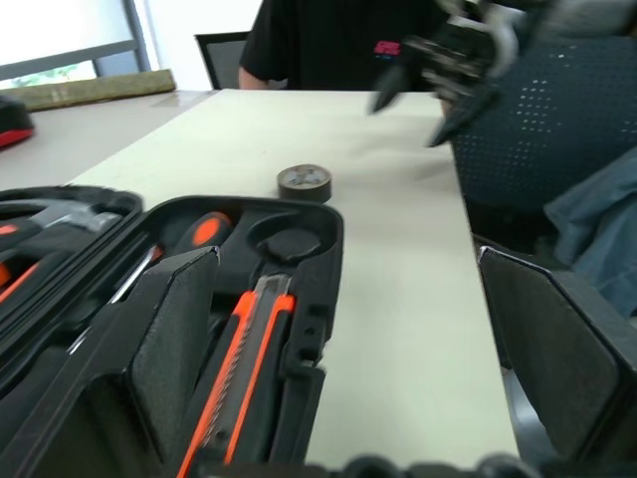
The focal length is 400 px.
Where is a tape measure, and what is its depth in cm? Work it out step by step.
Location: (304, 181)
Edge pixels: (278, 183), (330, 183)
Span in pixels = 330 - 278 = 52 px
Physical span ≈ 4.5 cm
Depth = focal length * physical span / span in pixels = 400 * 4.5 / 52 = 34.6 cm
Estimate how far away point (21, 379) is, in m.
0.173
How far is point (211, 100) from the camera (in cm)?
63.4
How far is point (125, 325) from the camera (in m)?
0.065
